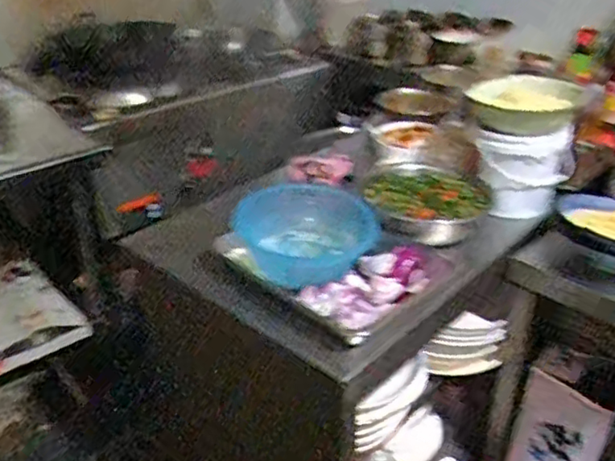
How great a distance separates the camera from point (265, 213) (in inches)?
49.54

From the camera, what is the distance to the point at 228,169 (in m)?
1.97

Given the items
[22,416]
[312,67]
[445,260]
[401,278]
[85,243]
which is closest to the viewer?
[401,278]

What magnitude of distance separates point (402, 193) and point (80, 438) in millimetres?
1332

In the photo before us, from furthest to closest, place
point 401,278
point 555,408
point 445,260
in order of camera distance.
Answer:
1. point 555,408
2. point 445,260
3. point 401,278

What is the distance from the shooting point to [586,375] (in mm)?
1269

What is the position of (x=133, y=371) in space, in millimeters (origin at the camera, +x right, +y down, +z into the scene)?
(-570, 462, 2052)

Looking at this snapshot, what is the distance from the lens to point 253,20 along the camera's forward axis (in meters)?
2.62

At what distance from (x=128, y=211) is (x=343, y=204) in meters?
1.09

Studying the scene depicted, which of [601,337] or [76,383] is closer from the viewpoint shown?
[601,337]

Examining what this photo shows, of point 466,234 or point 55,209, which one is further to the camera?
point 55,209

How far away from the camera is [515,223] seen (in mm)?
1283

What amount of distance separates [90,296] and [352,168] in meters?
1.17

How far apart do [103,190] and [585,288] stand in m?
1.47

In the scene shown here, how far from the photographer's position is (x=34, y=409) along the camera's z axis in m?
1.91

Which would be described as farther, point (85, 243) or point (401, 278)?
point (85, 243)

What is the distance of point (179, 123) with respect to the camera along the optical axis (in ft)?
6.34

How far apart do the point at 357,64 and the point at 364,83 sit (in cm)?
7.4

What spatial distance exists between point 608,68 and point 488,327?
2.992 ft

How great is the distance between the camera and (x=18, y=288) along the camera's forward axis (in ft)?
7.04

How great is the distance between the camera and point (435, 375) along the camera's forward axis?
130.6 centimetres

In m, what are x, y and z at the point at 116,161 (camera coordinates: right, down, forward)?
(-0.600, -0.216, 1.969)

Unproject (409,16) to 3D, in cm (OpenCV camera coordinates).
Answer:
(35.6, -74.7, 219.3)
